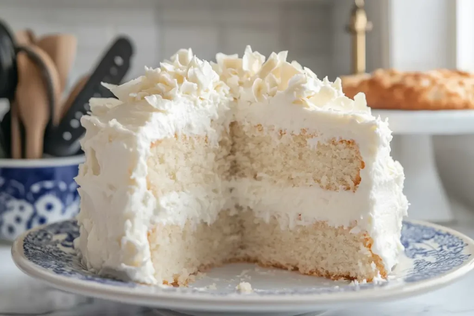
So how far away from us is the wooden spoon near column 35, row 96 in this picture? ~61.8 centimetres.
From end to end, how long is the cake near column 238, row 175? ~19.1 centimetres.
